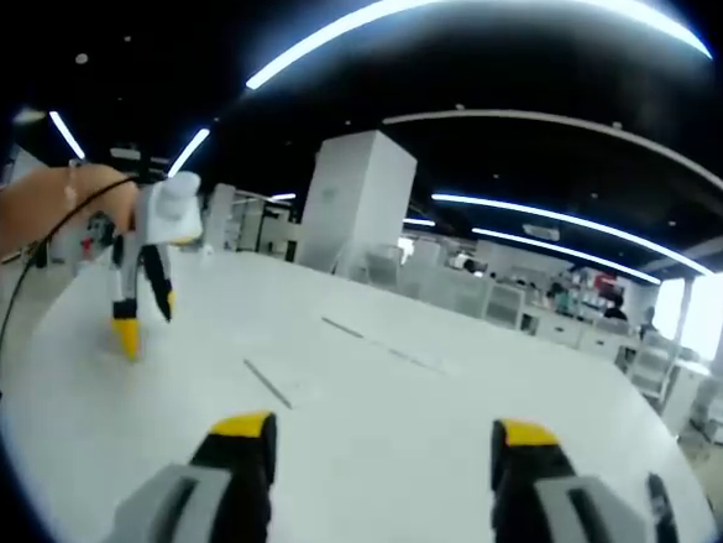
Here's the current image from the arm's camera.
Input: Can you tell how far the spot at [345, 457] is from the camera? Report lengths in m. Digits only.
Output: 0.157
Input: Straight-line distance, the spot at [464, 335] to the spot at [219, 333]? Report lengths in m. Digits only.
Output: 0.507
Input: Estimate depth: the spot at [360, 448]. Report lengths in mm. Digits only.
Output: 170
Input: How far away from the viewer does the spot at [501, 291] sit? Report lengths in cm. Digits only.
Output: 180.4
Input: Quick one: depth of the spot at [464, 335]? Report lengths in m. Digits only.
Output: 0.561
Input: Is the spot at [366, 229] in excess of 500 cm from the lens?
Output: no
